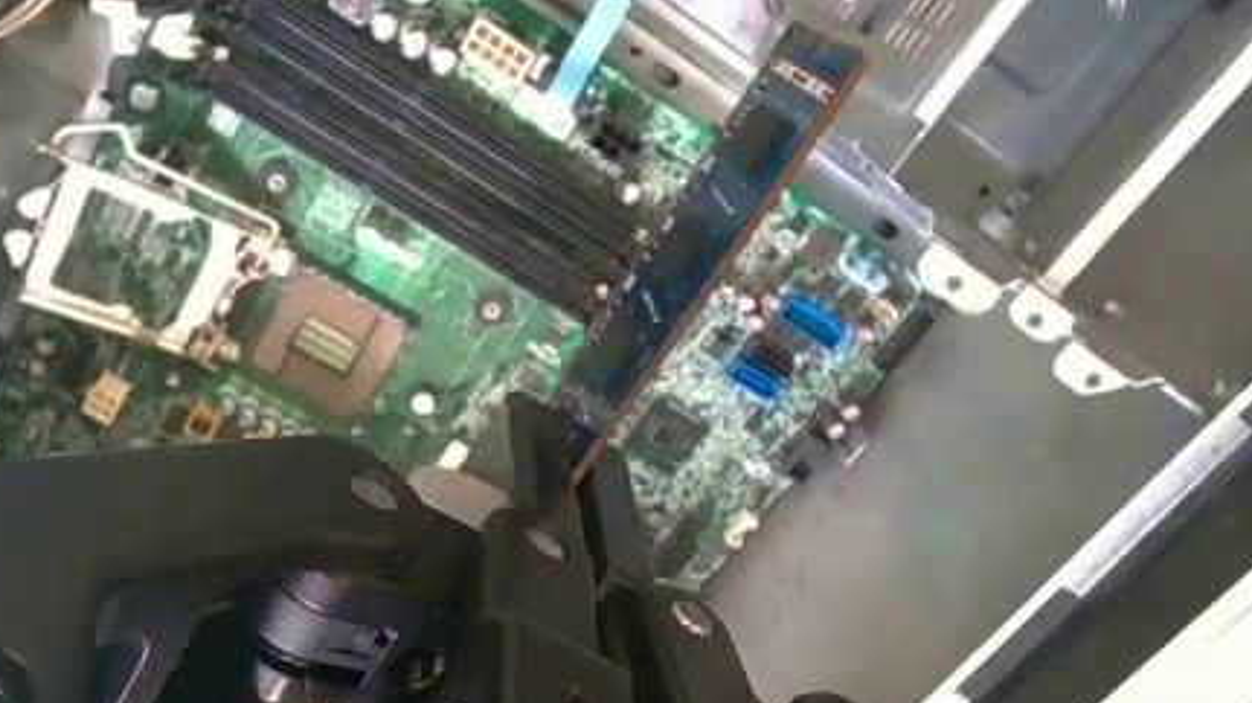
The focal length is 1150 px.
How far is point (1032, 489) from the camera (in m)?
0.287
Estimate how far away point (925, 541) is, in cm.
31.6
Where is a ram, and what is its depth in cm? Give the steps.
Pixel: (718, 219)
Edges: (588, 418), (832, 39)
Apparent size = √((832 - 588)² + (418 - 39)²) = 451 px
Real size ≈ 5.4 cm
Distance = focal length · real size / apparent size = 1150 · 5.4 / 451 = 13.8 cm
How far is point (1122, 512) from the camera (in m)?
0.226
